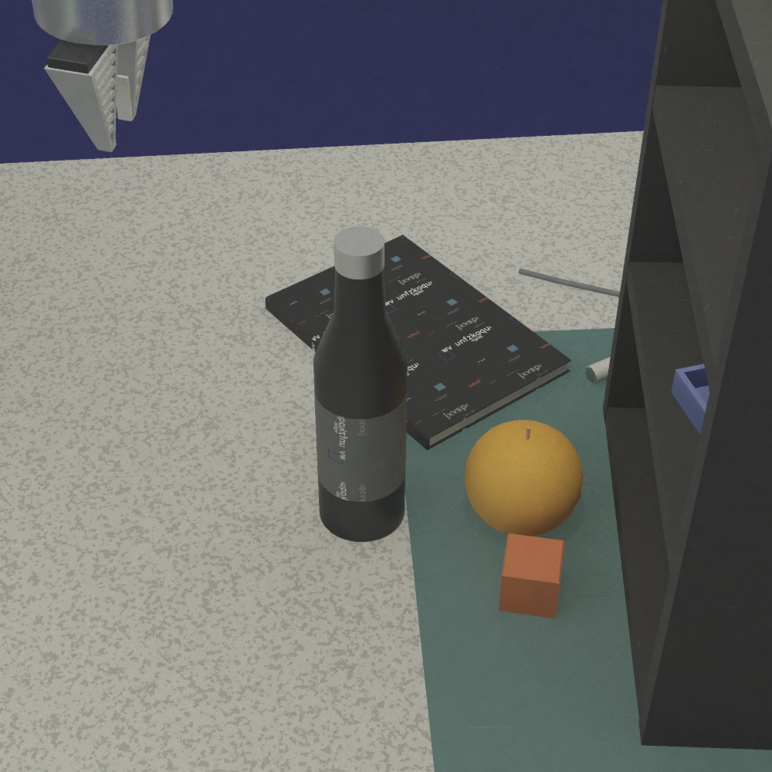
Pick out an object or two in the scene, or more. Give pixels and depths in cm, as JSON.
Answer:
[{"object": "block", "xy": [531, 575], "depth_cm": 87.6}, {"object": "bottle", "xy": [360, 398], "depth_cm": 85.8}]

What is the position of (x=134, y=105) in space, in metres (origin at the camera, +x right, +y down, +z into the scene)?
(-0.138, -0.154, 0.757)

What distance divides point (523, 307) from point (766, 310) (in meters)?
0.539

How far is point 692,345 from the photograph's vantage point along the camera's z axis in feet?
2.854

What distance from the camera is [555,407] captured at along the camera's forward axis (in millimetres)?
1049

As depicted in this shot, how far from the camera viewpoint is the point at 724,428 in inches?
25.67

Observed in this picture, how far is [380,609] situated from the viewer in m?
0.903

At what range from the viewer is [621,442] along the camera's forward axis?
997 millimetres

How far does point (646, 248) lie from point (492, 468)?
181 mm

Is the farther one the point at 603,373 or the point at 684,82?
the point at 603,373

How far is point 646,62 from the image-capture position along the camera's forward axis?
311.5cm

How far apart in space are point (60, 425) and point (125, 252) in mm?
218

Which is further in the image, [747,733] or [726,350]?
[747,733]

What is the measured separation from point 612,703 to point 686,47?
401 millimetres

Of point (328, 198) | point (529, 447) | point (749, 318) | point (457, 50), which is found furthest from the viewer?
point (457, 50)

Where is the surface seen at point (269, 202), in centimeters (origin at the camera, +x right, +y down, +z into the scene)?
(-10.6, -16.6, 125.2)

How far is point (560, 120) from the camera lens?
2930 millimetres

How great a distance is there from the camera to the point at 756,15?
62.7 cm
